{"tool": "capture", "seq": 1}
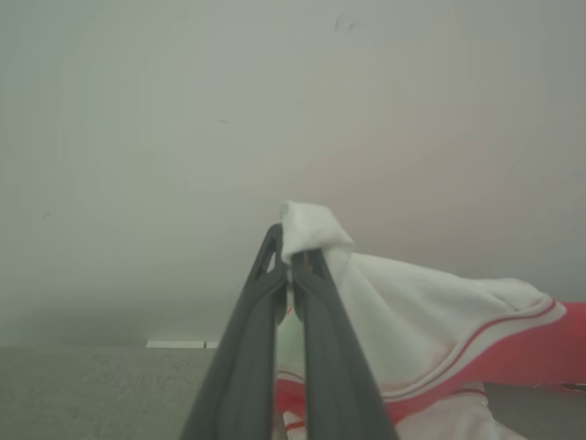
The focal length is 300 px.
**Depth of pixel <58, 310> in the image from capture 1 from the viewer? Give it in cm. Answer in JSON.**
{"value_cm": 45.9}

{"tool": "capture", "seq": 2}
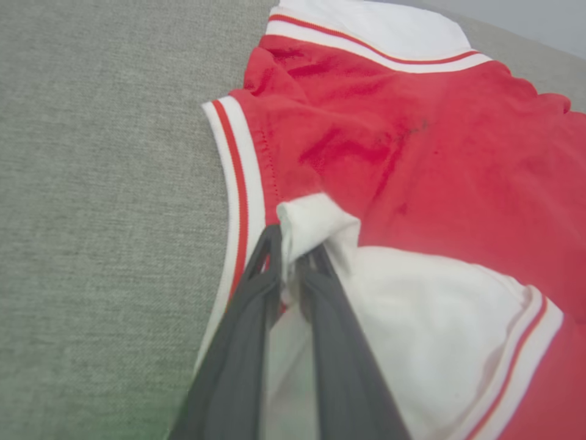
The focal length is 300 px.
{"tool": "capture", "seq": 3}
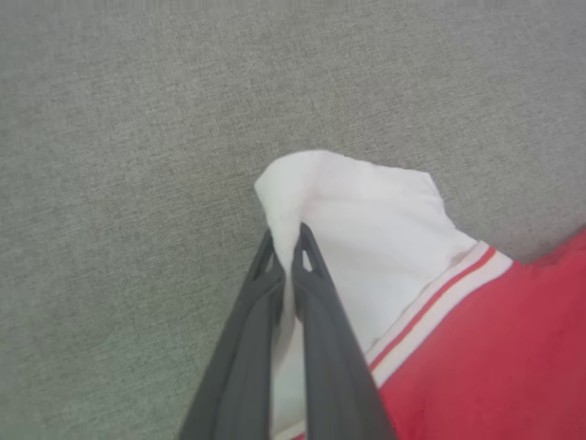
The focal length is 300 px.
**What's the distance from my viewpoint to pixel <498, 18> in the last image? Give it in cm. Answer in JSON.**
{"value_cm": 18.6}

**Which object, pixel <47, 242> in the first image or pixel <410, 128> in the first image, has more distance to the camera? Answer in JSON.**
{"value": "pixel <47, 242> in the first image"}

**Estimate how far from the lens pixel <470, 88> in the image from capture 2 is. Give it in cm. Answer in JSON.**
{"value_cm": 19.1}

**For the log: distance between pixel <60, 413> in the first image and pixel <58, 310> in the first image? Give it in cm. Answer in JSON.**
{"value_cm": 30.9}

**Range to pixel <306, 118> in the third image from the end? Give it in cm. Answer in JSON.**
{"value_cm": 32.3}

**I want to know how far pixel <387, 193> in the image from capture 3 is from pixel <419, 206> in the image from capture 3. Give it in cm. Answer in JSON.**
{"value_cm": 1.9}

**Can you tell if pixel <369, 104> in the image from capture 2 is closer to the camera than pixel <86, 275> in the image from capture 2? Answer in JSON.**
{"value": false}

